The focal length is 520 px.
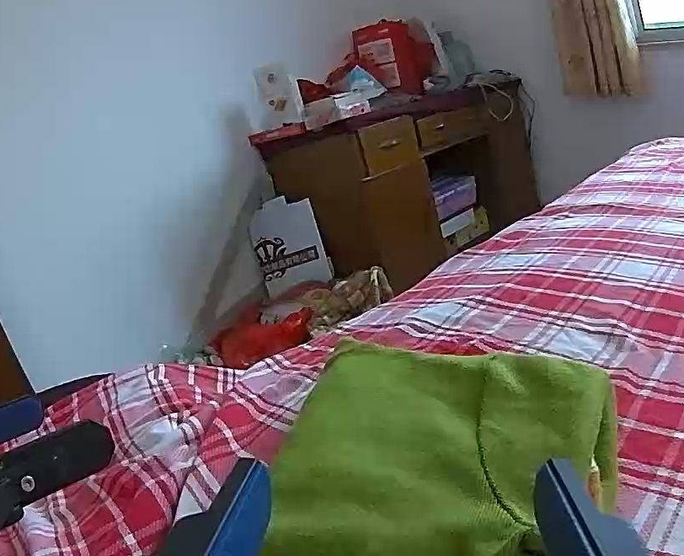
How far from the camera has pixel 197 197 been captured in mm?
1933

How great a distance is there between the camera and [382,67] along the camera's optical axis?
220.2 cm

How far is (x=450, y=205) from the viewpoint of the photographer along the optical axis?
2.050 meters

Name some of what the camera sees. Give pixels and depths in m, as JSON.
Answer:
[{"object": "green garment", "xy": [412, 510], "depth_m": 0.246}]

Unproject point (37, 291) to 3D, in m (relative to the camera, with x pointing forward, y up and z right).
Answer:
(1.564, -0.018, -1.051)

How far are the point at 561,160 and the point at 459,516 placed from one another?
2369mm

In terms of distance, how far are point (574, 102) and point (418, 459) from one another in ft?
7.477

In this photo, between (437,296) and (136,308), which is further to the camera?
(136,308)

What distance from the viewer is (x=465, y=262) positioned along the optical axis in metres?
0.696

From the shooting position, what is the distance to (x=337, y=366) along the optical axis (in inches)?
15.64

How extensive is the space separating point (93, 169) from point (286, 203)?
0.766 m

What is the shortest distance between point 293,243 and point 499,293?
1511 mm

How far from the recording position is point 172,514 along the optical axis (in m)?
0.349

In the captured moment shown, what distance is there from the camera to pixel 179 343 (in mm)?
1933

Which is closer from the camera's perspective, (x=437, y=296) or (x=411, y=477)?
(x=411, y=477)

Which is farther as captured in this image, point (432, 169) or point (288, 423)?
point (432, 169)

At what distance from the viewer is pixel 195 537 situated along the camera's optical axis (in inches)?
3.38

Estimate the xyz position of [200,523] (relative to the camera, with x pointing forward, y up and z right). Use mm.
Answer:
(91, -47, -29)
